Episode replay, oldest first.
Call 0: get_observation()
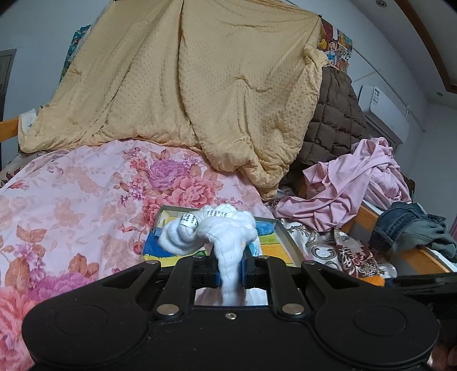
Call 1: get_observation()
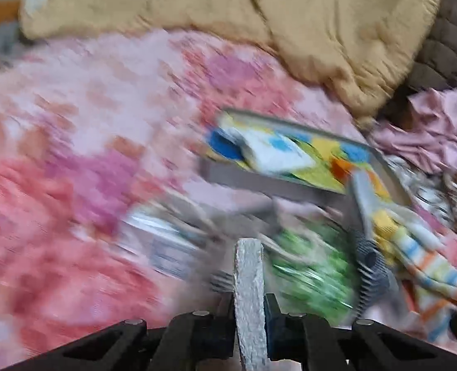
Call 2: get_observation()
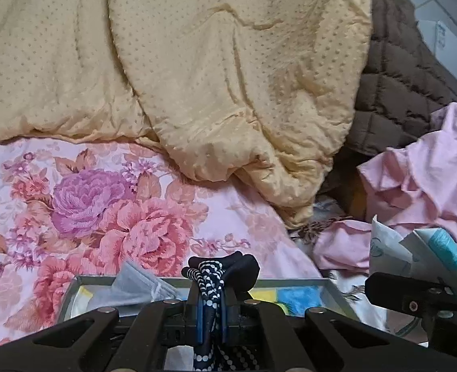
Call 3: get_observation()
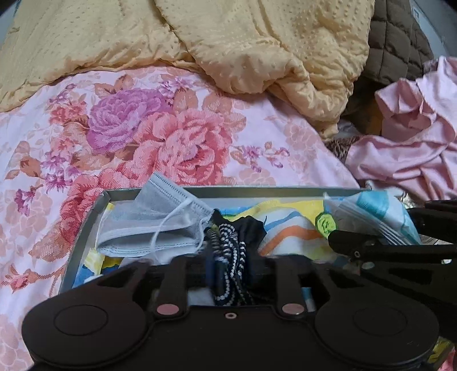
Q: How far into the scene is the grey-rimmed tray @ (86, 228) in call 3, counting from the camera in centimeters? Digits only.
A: 17.4
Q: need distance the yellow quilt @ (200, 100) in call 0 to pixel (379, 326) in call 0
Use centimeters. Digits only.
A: 93.8
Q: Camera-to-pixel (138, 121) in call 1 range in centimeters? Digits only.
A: 45.9
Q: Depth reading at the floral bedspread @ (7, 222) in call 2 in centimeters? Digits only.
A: 33.5
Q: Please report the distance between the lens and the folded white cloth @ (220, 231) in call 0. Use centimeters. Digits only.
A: 13.1
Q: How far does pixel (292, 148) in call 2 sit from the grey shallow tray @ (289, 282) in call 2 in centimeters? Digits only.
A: 26.9
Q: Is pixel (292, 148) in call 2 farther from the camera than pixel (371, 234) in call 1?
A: Yes
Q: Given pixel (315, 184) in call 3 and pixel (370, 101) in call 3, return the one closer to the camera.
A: pixel (315, 184) in call 3
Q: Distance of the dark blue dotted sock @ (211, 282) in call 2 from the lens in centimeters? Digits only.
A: 13.3
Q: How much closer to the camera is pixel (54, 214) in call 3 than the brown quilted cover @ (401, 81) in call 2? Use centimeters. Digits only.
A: 39.9
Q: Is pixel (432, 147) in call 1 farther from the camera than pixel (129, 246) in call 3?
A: Yes
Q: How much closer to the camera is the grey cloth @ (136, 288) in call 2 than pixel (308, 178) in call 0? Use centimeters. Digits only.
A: 49.4
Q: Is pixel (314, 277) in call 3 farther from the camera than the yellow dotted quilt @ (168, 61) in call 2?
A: No
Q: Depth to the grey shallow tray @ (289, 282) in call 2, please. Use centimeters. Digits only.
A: 40.8
